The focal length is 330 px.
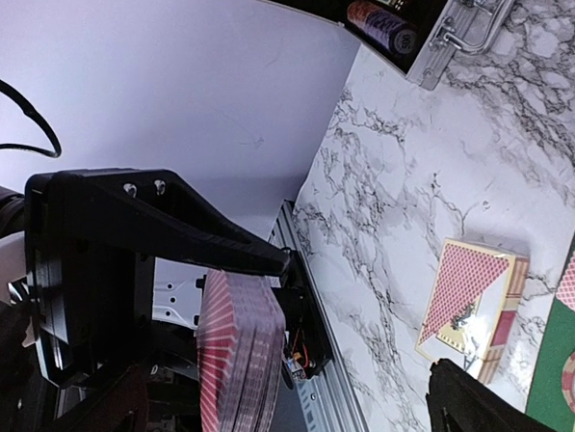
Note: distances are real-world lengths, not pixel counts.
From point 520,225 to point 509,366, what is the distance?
9.4cm

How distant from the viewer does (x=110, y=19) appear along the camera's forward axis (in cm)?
36.3

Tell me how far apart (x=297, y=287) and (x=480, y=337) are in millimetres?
316

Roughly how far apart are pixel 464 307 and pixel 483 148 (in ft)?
0.390

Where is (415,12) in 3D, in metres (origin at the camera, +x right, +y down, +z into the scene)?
(0.133, -0.212, 0.284)

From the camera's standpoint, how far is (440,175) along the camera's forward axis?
0.264m

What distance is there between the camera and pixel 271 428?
19.78 inches

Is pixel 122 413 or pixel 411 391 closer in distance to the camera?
pixel 122 413

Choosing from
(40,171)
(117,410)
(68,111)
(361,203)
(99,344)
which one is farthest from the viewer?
(40,171)

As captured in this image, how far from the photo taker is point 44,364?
114mm

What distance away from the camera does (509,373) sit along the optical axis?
0.546ft

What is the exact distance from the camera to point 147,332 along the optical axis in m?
0.162

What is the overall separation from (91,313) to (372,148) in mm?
330

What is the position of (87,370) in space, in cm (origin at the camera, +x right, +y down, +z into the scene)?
(-9.6, 7.4, 12.7)

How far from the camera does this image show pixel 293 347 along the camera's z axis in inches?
17.35

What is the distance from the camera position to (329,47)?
465mm

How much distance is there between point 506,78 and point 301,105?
355mm

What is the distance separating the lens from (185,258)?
4.15 inches

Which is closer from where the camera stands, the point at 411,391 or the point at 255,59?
the point at 411,391

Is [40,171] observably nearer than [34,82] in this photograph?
No

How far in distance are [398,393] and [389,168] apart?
22.3cm

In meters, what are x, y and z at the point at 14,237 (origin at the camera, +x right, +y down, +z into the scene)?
(-0.123, 0.010, 0.115)

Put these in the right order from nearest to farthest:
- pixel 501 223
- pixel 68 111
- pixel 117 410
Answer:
1. pixel 117 410
2. pixel 501 223
3. pixel 68 111
